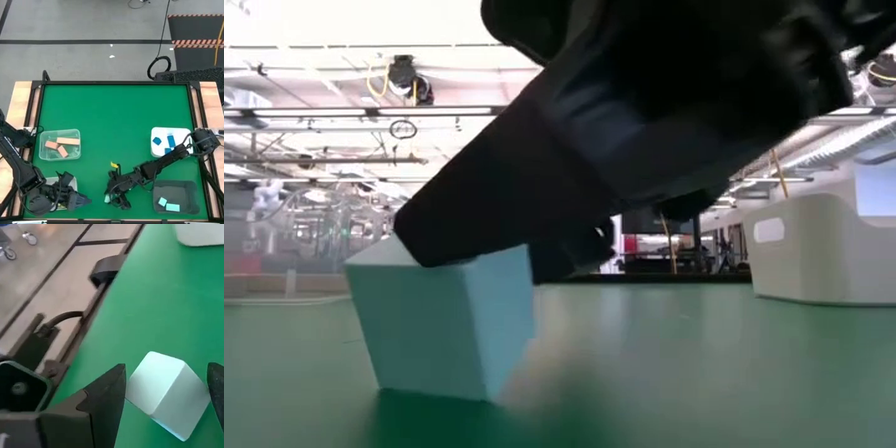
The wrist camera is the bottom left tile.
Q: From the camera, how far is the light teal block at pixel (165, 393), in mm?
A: 87 millimetres
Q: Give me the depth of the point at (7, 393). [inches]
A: 5.3 inches
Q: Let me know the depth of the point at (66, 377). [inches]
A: 6.0 inches
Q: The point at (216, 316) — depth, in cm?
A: 12.3 centimetres
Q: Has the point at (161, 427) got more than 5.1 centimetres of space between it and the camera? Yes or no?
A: Yes
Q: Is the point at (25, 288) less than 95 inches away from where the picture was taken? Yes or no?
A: Yes
